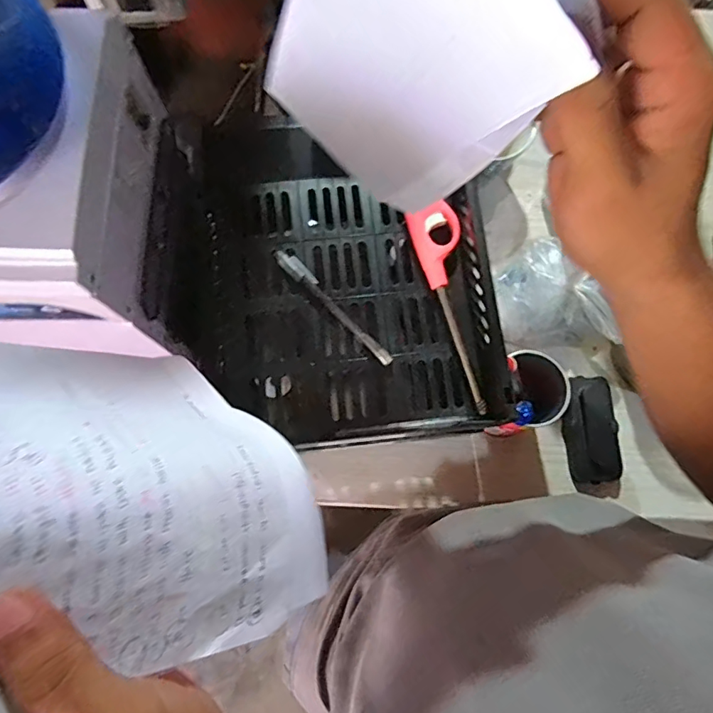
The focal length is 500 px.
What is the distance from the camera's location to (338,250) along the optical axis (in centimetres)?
46.9

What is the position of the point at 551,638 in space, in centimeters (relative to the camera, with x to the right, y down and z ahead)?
(9.8, 14.2, 25.3)

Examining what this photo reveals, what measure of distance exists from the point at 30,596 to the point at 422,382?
330 mm

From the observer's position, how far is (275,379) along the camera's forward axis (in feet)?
1.402

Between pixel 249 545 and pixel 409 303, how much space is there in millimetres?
271

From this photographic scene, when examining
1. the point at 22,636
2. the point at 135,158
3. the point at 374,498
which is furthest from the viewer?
the point at 135,158

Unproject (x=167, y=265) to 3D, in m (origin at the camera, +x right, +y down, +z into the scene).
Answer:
(-0.246, -0.119, 0.657)

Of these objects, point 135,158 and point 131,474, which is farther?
point 135,158

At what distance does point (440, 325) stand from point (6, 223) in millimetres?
438

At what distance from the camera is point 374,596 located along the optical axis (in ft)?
1.267

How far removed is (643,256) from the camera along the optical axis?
8.63 inches

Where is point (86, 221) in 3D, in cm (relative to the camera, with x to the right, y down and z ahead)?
(-25.7, -12.8, 48.0)

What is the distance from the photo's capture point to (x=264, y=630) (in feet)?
0.841

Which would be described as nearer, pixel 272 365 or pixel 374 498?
pixel 272 365

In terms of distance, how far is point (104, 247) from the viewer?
51.1 centimetres

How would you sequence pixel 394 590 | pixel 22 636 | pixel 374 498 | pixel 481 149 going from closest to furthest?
1. pixel 22 636
2. pixel 481 149
3. pixel 394 590
4. pixel 374 498

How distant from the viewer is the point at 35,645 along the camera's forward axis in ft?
0.520

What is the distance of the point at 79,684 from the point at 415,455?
0.397 metres

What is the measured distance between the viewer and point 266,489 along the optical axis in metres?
0.276

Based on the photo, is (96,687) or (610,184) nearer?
(96,687)

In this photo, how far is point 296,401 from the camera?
0.428m

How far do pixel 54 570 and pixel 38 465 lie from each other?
0.127 feet

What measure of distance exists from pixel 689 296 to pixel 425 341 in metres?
0.234
